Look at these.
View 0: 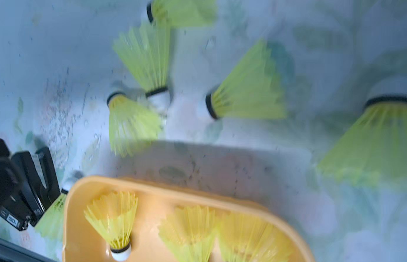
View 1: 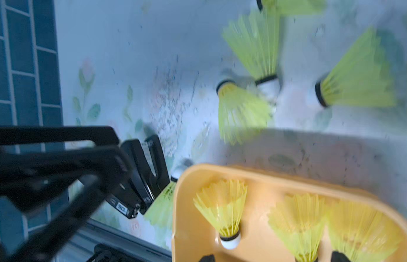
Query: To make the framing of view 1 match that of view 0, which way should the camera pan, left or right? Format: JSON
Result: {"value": "right"}
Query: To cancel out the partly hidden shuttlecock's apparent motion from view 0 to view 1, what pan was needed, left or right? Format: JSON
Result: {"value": "right"}
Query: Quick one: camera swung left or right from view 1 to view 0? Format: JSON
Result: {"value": "right"}
